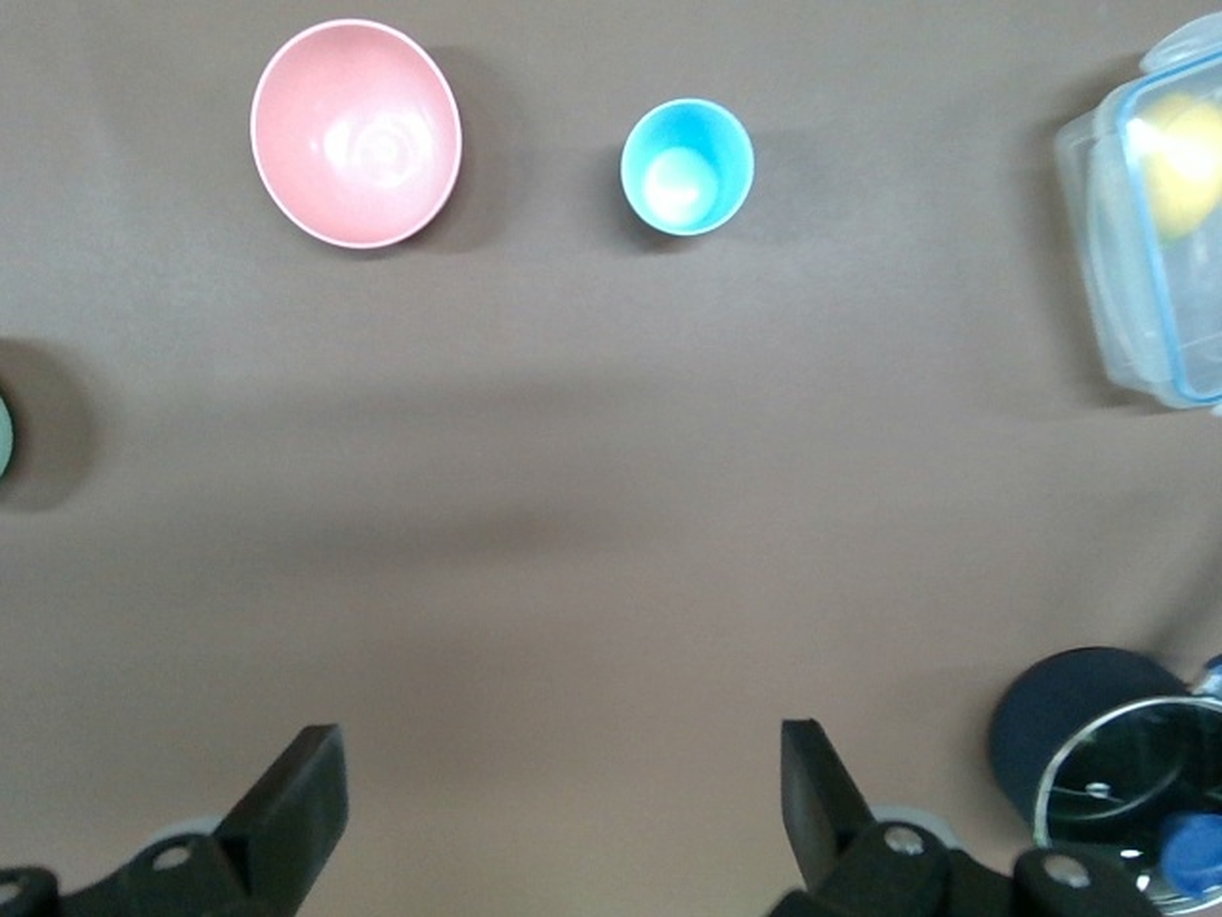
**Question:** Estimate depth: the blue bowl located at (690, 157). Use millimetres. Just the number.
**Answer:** 502

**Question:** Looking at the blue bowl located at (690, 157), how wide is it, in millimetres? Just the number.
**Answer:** 82

